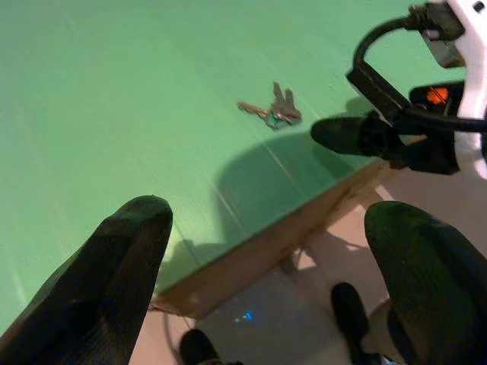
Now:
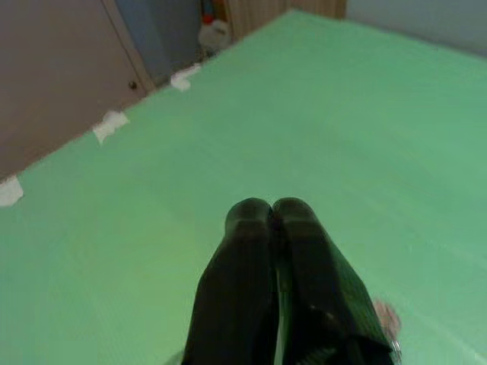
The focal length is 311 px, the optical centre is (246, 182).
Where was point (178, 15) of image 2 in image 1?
out of view
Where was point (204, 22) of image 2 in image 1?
out of view
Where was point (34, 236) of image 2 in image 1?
out of view
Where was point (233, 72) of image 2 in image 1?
out of view
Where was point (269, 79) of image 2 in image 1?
out of view
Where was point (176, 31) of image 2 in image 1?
out of view
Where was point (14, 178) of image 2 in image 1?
out of view
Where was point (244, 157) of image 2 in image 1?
out of view
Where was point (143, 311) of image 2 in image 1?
[121, 67]
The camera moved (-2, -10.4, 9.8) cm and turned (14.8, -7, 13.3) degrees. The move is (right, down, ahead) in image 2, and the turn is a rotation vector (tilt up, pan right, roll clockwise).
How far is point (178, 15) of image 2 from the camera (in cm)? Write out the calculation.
Match in image 1: out of view, so can't triangulate
Depth by eye ≈ 92.3 cm
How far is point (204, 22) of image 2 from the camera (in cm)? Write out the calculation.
Match in image 1: out of view, so can't triangulate
Depth by eye ≈ 92.3 cm
